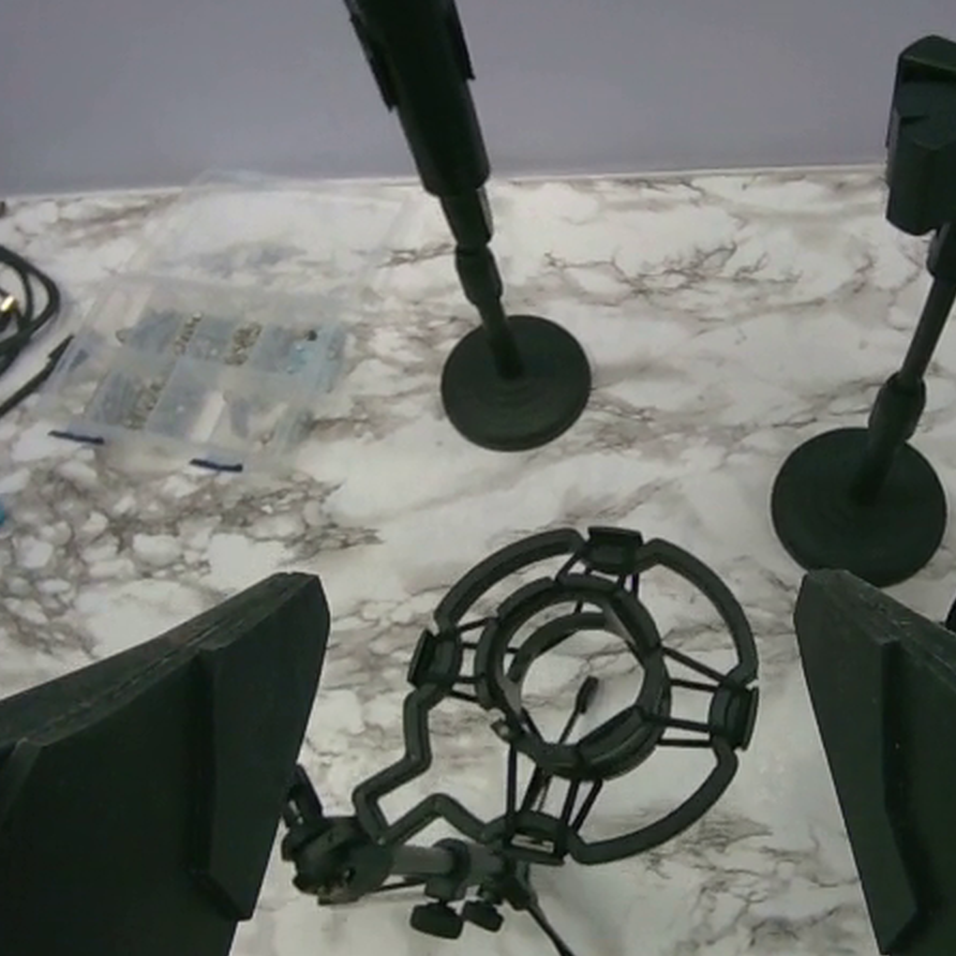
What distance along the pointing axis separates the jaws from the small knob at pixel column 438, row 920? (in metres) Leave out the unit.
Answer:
0.014
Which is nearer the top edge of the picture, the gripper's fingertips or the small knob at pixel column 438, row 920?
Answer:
the gripper's fingertips
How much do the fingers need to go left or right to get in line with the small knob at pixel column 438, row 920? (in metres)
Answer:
left by 0.066
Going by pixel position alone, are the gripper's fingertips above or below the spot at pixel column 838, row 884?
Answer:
above
